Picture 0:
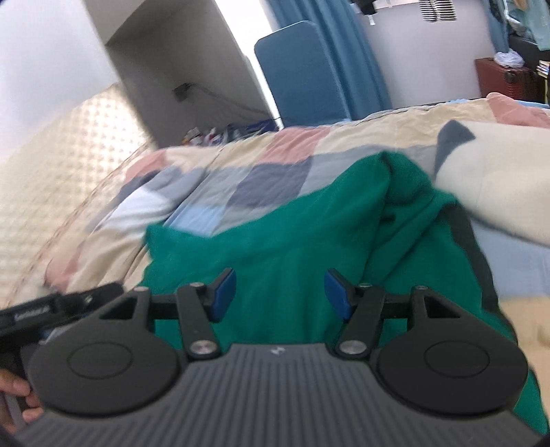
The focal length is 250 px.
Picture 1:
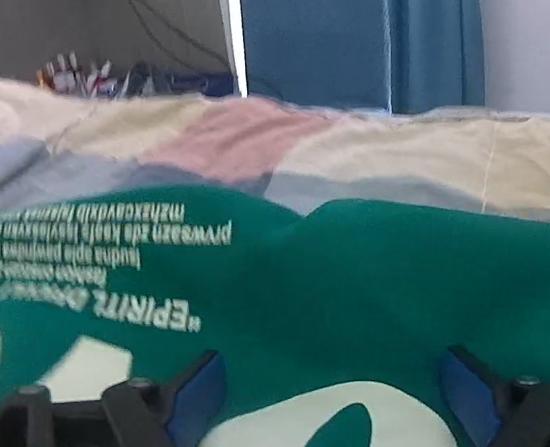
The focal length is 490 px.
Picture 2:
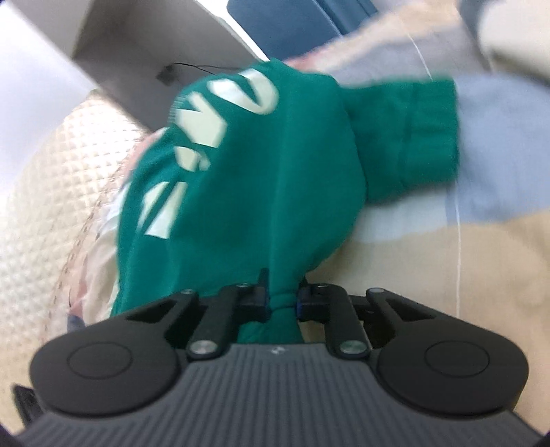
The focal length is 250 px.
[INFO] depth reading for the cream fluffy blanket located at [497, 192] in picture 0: 9.4 inches
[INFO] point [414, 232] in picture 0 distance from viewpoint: 10.1 inches
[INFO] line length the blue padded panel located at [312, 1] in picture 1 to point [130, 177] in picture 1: 30.4 inches
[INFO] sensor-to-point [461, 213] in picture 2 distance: 4.7 inches
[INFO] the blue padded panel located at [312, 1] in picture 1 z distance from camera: 44.1 inches
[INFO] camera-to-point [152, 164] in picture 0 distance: 32.3 inches
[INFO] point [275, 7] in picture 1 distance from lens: 45.7 inches
